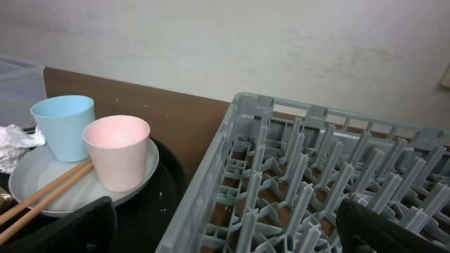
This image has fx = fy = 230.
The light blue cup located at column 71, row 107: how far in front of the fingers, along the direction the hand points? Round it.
10 in
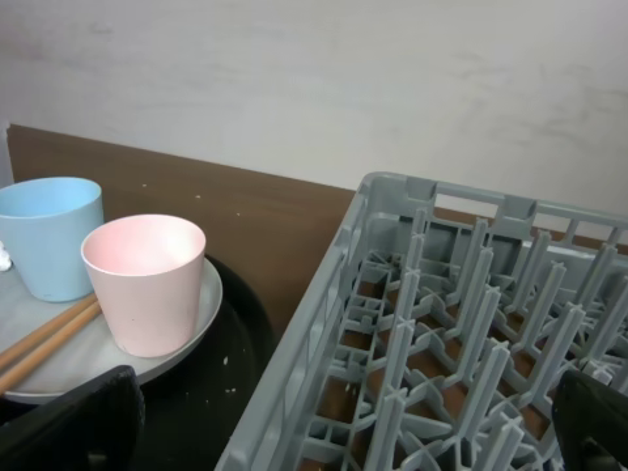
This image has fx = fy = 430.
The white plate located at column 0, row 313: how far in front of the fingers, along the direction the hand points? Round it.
8 in
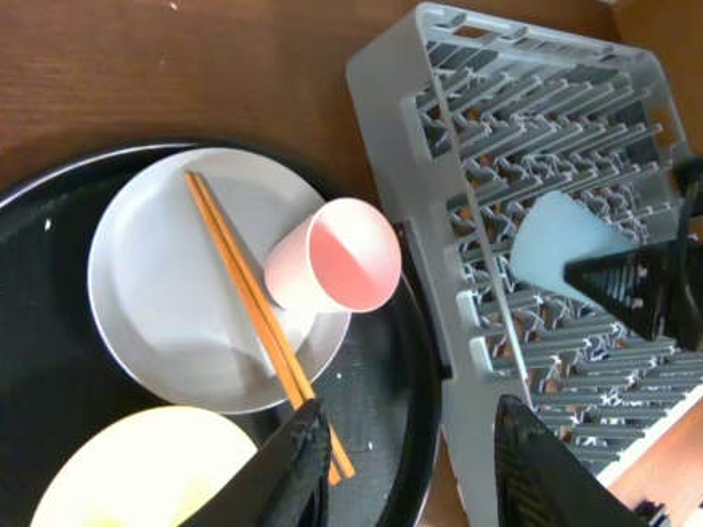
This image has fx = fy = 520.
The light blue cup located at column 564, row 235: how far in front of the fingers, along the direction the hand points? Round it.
12 in
